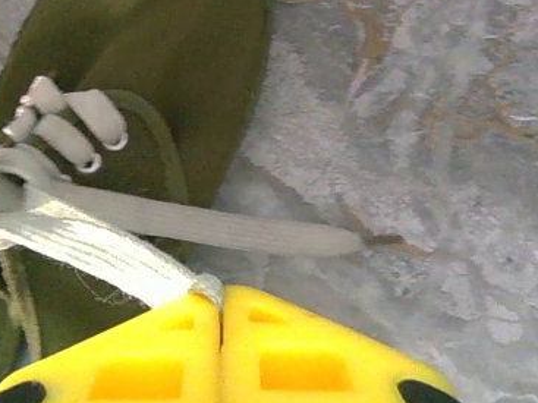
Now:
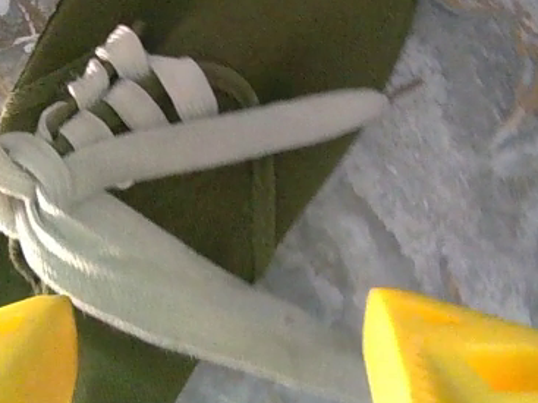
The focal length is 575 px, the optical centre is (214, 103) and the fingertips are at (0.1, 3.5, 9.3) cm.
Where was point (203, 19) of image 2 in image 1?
[104, 61]
